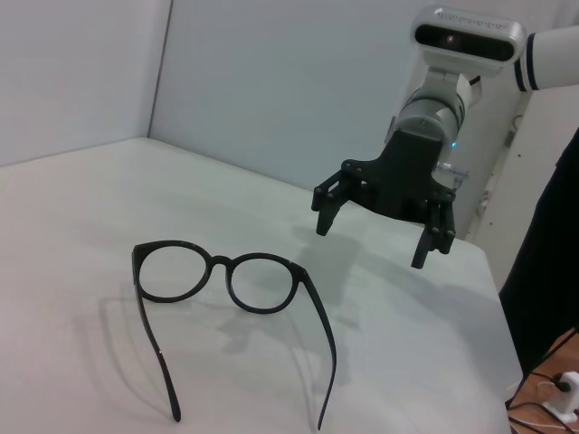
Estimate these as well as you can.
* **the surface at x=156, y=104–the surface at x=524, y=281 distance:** 30 in
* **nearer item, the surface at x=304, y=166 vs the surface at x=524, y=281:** the surface at x=304, y=166
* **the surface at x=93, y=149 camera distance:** 31 in
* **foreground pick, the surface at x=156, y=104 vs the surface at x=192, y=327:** the surface at x=192, y=327
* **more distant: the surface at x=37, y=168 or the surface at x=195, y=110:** the surface at x=195, y=110
